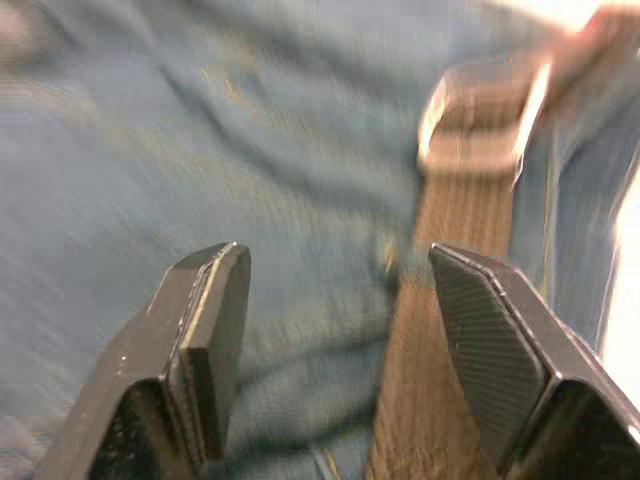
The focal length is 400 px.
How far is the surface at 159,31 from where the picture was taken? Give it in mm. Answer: 187 millimeters
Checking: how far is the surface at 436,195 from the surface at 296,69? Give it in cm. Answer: 8.9 centimeters
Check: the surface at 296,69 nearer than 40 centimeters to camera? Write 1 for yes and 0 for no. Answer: 1
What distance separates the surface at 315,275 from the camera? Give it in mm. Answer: 119 millimeters
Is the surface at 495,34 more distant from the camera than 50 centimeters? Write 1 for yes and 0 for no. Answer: 0
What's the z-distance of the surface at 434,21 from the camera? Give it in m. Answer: 0.202 meters
